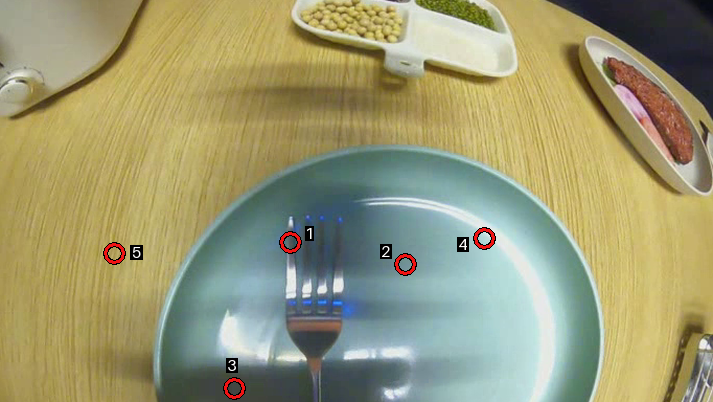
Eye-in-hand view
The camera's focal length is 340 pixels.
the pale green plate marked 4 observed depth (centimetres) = 16.5
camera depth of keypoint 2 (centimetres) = 15.8
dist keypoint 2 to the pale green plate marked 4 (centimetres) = 4.5
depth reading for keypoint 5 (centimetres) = 14.8
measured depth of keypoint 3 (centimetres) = 12.4
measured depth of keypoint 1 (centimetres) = 14.8
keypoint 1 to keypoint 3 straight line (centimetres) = 8.2
